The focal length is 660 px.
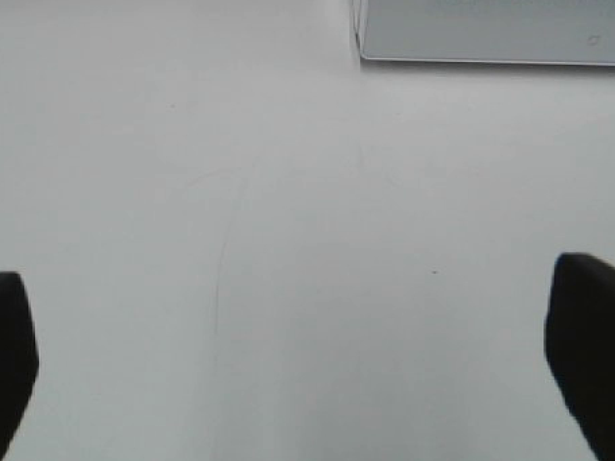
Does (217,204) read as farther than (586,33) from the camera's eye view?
No

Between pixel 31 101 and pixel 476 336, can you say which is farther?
pixel 31 101

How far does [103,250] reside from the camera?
0.43 metres

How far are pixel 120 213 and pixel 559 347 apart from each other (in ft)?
1.21

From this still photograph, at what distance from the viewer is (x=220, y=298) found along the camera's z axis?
0.41 metres

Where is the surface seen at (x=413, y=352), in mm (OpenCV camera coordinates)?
(61, 70, 397)

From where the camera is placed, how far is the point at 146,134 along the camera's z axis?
19.29 inches

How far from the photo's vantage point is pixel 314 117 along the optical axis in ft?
1.66

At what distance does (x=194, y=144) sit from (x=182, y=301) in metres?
0.13

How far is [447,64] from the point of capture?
545mm

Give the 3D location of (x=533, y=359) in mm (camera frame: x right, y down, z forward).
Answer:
(130, 74, 398)

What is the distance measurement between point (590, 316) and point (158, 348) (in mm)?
316

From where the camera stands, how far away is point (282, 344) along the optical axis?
397 mm

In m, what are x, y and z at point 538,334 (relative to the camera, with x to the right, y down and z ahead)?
(0.137, 0.061, 0.407)

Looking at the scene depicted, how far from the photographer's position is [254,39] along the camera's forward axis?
1.830ft

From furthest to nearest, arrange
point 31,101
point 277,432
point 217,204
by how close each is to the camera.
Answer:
1. point 31,101
2. point 217,204
3. point 277,432

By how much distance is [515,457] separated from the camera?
0.37 metres

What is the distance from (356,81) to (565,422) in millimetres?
288

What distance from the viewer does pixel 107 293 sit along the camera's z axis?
41.2 cm

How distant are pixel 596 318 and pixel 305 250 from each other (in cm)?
33.0

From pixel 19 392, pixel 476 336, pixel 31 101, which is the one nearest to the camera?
pixel 19 392

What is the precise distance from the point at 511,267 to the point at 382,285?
3.35 inches

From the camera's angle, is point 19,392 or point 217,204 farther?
point 217,204
